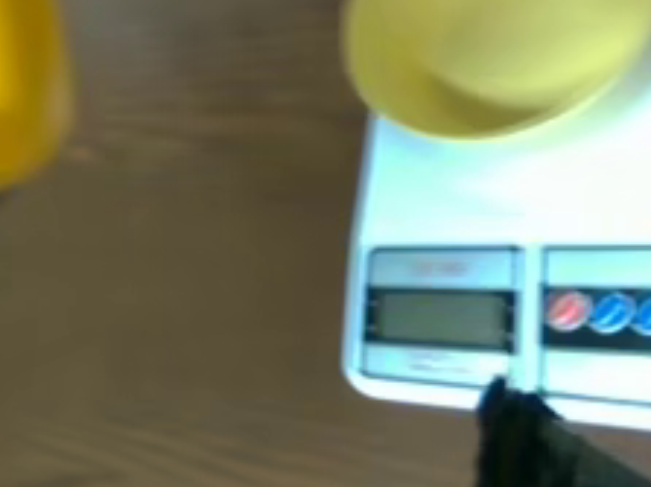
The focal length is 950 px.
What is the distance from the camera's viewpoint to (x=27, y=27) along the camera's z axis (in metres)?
0.112

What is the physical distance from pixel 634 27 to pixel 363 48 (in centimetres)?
9.5

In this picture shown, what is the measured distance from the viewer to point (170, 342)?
49.5 centimetres

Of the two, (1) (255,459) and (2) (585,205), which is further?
(1) (255,459)

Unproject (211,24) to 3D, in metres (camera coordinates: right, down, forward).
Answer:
(-0.067, -0.129, 0.554)

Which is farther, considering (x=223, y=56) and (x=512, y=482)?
(x=223, y=56)

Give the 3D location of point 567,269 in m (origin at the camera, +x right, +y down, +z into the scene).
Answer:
(0.085, 0.009, 0.379)

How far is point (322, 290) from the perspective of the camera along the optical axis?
0.457 m

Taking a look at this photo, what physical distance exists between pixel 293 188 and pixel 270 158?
0.025 meters

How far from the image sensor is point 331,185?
1.550 ft

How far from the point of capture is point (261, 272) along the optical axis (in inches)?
18.84

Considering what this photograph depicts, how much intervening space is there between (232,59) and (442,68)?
164 mm

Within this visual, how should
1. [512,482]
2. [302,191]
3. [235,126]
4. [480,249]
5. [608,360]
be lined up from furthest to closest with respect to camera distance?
[235,126] → [302,191] → [480,249] → [608,360] → [512,482]

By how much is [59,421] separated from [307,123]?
0.213 meters

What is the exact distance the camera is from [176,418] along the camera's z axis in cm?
47.7

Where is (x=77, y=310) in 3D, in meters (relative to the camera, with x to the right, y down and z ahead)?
(-0.143, 0.040, 0.539)

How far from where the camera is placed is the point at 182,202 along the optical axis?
52.2 centimetres

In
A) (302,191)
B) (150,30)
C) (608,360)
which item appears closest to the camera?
(608,360)

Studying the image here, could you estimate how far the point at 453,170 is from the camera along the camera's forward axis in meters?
0.386

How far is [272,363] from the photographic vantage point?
0.457 meters

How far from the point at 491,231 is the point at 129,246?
0.726 ft

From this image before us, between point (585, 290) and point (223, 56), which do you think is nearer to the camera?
point (585, 290)

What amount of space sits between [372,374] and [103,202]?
0.727 ft
